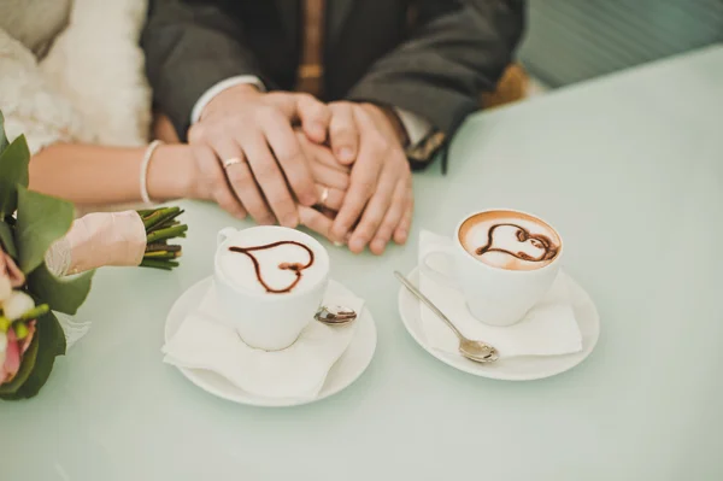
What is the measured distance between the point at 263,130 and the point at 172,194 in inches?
6.0

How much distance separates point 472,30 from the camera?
3.74ft

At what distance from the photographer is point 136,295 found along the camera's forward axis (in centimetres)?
69

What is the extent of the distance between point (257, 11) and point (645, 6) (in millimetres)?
1178

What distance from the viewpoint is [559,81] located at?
7.56ft

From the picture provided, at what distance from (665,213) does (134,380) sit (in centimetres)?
72

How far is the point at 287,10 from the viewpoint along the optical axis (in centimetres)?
135

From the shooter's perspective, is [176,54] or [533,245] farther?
[176,54]

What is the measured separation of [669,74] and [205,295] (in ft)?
3.42

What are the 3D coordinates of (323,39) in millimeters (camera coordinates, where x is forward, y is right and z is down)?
(1393, -81, -430)

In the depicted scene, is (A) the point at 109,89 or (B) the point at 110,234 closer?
(B) the point at 110,234

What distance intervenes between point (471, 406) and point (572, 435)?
0.30 feet

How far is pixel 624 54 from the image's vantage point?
78.3 inches

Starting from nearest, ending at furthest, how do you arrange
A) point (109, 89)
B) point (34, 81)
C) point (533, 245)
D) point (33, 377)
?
point (33, 377), point (533, 245), point (34, 81), point (109, 89)

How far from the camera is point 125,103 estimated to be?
3.49 feet

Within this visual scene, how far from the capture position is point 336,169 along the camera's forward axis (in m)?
0.88

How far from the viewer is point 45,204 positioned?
49cm

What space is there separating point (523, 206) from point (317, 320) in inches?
15.3

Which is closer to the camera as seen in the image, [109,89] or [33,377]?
[33,377]

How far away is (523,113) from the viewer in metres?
1.11

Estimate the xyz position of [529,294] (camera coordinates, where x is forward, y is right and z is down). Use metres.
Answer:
(0.64, 0.16, 0.05)

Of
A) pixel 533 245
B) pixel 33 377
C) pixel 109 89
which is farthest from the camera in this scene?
pixel 109 89

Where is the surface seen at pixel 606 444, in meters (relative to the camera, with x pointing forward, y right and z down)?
(0.58, 0.22, 0.18)
